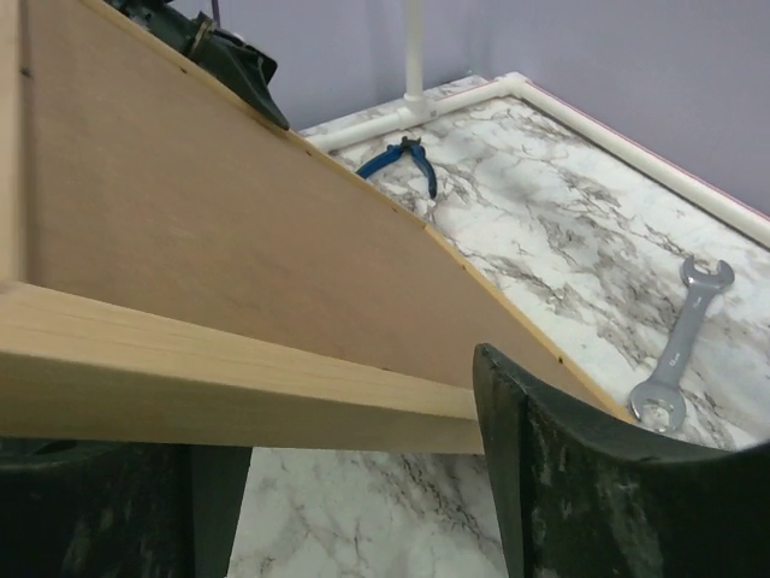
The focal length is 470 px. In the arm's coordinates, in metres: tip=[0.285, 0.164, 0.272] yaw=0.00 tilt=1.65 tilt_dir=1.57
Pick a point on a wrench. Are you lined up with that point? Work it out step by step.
Wrench: at (658, 390)
Going straight down, the gripper lands at: (412, 574)
Gap right in the picture: about 0.218 m
Gap up in the picture: about 0.131 m
Picture right, in the arm's axes = (cos(yaw), sin(yaw)) = (cos(0.00), sin(0.00)) = (1.000, 0.000)
Picture up, in the arm's axes = (-sin(yaw), cos(yaw)) = (0.000, 1.000)
Move = gap right * picture right + gap up * picture up = 0.218 * (1.000, 0.000) + 0.131 * (0.000, 1.000) = (0.218, 0.131) m
Target = tip + move = (0.285, 0.164) + (0.218, 0.131) = (0.503, 0.295) m
Distance to move = sqrt(0.218^2 + 0.131^2) = 0.254 m
Lined up (within 0.02 m)? 0.254 >= 0.02, so no
